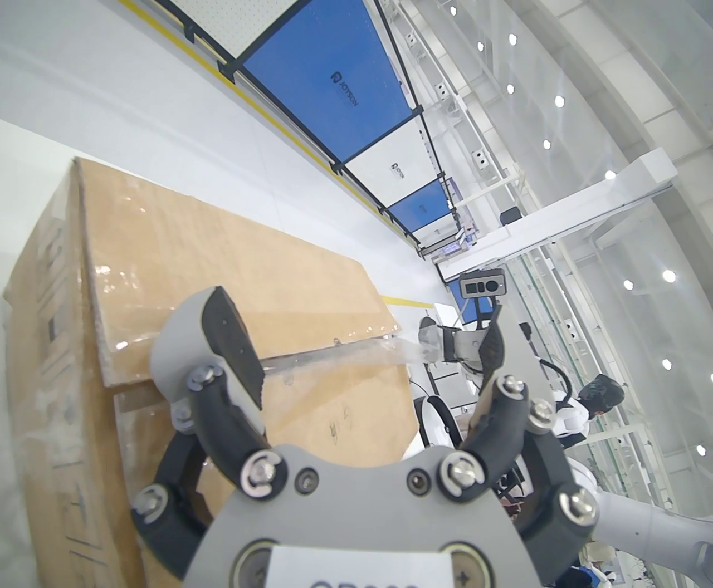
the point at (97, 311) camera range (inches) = 3.8
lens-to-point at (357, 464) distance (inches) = 7.9
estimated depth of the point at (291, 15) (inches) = 64.2
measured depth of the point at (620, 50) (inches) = 133.9
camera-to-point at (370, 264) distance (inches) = 117.6
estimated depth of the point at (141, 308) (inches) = 4.4
